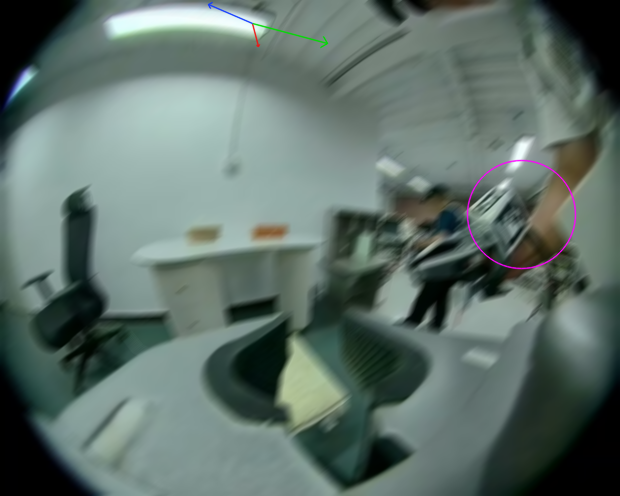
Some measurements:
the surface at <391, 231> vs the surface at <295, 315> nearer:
The surface at <295, 315>.
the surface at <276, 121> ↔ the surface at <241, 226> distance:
1025 mm.
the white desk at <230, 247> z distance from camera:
742 mm.
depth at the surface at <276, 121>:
1103 mm.
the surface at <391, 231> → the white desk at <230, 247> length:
4051 mm.
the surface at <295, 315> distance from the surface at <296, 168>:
1325 mm.
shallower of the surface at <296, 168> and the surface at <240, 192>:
The surface at <240, 192>.
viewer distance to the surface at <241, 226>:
1176 mm.
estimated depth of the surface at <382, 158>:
2582 mm.
